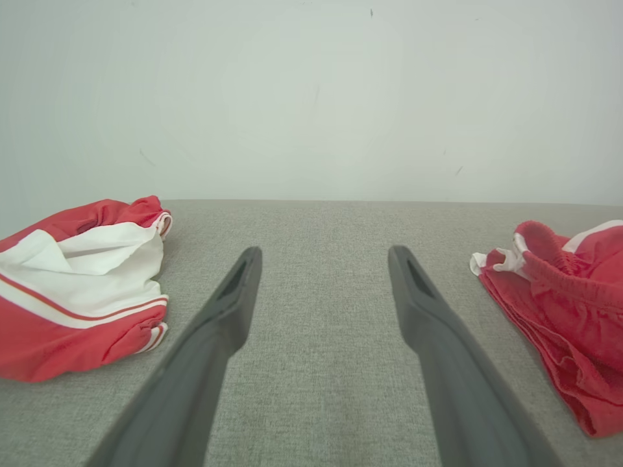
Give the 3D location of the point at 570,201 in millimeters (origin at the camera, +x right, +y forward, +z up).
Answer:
(509, 600, 63)

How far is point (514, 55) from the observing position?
1.599 feet

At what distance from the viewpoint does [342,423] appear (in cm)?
18.2

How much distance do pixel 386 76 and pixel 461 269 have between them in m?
0.364

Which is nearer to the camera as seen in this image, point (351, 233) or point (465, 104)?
point (351, 233)

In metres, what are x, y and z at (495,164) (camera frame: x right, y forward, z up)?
(0.340, 0.572, 0.128)

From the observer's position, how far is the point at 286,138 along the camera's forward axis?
1.832ft

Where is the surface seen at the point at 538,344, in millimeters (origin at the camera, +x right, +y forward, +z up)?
(155, 211, -76)

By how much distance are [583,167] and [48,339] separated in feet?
2.616

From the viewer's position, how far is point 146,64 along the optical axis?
1.674ft

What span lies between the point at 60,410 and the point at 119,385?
0.035 metres

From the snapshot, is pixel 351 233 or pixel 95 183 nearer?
pixel 351 233

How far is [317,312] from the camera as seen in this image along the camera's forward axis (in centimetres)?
24.8

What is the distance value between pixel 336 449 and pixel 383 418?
0.105 ft

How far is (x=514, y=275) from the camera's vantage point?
0.843ft

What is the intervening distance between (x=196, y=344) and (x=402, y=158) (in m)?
0.558

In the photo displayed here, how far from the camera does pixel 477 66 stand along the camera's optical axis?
49.7 centimetres

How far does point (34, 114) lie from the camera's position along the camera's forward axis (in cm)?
55.2

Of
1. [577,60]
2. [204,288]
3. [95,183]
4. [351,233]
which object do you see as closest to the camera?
[204,288]

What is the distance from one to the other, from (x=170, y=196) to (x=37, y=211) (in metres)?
0.286

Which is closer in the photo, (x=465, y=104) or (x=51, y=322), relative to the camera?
(x=51, y=322)

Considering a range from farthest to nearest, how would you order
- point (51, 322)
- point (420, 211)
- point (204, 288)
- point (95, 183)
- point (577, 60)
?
point (95, 183) > point (577, 60) > point (420, 211) > point (204, 288) > point (51, 322)

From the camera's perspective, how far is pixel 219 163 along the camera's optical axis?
22.99 inches
